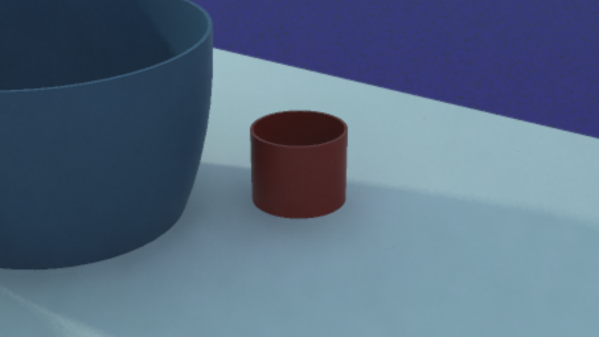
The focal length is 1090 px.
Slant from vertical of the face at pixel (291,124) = 0 degrees
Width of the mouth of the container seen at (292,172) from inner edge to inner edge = 54 mm
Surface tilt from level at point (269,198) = 89 degrees
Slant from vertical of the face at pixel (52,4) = 1 degree
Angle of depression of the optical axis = 25 degrees
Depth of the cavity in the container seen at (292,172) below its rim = 38 mm
